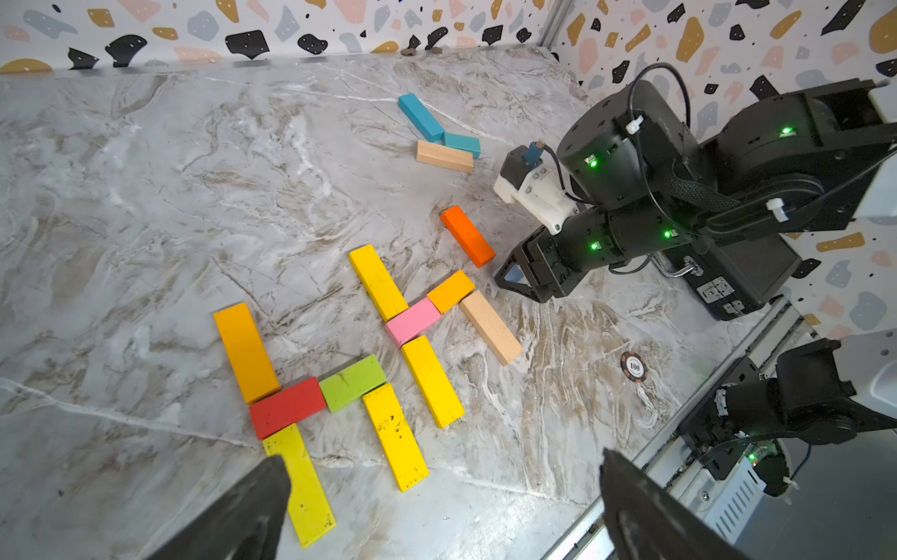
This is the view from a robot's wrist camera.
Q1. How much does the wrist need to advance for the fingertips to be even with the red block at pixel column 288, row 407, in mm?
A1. ~151 mm

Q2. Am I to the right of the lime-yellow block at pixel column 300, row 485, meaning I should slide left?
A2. yes

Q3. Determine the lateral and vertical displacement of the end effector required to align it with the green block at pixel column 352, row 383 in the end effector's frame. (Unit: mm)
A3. left: 90 mm, down: 130 mm

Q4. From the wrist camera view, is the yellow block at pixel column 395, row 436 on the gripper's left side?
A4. yes

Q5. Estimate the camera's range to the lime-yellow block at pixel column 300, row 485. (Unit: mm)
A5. ~269 mm

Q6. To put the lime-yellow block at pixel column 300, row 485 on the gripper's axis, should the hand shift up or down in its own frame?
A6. down

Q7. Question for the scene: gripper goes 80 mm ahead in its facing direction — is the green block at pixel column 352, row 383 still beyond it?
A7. yes

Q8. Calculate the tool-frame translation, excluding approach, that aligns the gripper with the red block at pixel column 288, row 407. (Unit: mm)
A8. left: 142 mm, down: 131 mm

